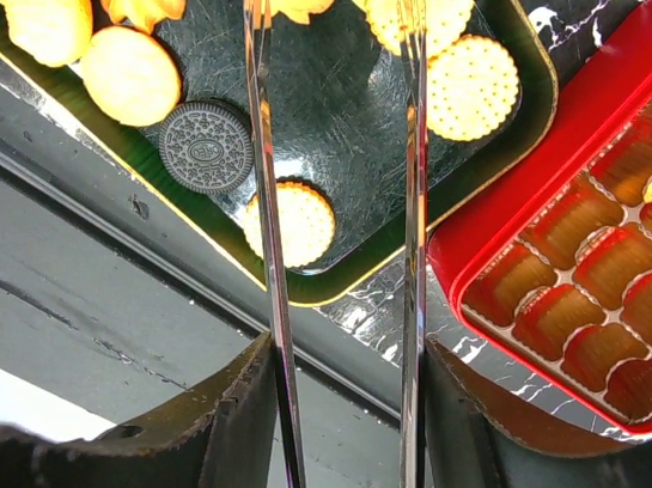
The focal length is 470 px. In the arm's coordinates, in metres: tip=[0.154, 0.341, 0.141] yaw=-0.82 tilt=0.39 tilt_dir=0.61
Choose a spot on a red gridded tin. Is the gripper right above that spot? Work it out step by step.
Red gridded tin: at (564, 268)
Spot straight below the gripper: (338, 214)
Error right in the picture ≈ 0.115 m
Error up in the picture ≈ -0.019 m
Picture right, in the arm's axes = (cos(yaw), sin(yaw)) = (cos(-0.82), sin(-0.82)) = (0.682, -0.731)
Picture up, in the arm's axes = (-sin(yaw), cos(yaw)) = (0.731, 0.682)
Move = error right * picture right + error up * picture up = 0.115 * (0.682, -0.731) + (-0.019) * (0.731, 0.682) = (0.065, -0.097) m
New position = tip + move = (0.154, 0.341) + (0.065, -0.097) = (0.219, 0.244) m
Length of the move = sqrt(0.065^2 + (-0.097)^2) = 0.117 m
Lined up (within 0.02 m)? 0.117 >= 0.02, so no
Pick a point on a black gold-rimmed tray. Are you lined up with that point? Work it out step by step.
Black gold-rimmed tray: at (339, 95)
Spot straight below the gripper: (338, 214)
Error right in the picture ≈ 0.002 m
Error up in the picture ≈ 0.062 m
Picture right, in the arm's axes = (cos(yaw), sin(yaw)) = (cos(-0.82), sin(-0.82)) = (0.682, -0.731)
Picture up, in the arm's axes = (-sin(yaw), cos(yaw)) = (0.731, 0.682)
Move = error right * picture right + error up * picture up = 0.002 * (0.682, -0.731) + 0.062 * (0.731, 0.682) = (0.047, 0.041) m
New position = tip + move = (0.154, 0.341) + (0.047, 0.041) = (0.201, 0.382) m
Length of the move = sqrt(0.047^2 + 0.041^2) = 0.062 m
Lined up (within 0.02 m)? 0.062 >= 0.02, so no
